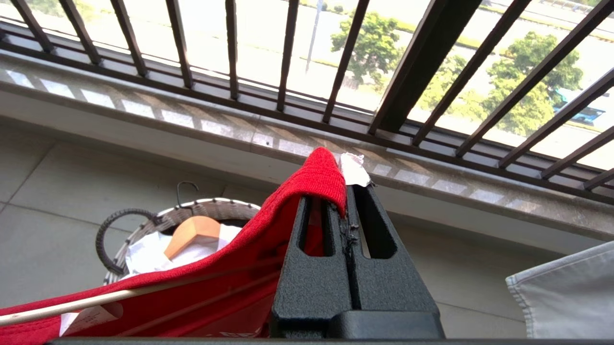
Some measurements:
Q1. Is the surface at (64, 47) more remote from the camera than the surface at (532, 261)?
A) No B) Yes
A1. A)

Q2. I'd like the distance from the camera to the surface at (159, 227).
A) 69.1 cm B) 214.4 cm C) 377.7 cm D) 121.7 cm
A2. A)

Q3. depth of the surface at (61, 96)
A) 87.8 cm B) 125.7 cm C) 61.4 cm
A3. A)

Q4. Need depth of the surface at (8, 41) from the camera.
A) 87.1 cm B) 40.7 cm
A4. A)

